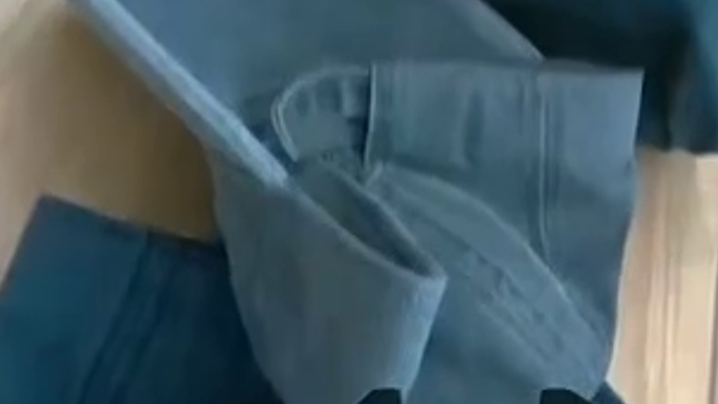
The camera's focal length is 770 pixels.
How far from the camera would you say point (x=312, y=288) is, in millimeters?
about 160 millimeters
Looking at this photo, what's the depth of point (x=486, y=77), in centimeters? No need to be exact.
about 28 centimeters
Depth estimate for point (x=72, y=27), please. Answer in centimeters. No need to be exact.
about 28 centimeters
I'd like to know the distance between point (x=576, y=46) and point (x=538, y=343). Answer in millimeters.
about 121 millimeters
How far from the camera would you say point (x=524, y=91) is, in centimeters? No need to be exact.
about 28 centimeters
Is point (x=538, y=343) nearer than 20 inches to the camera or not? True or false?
true
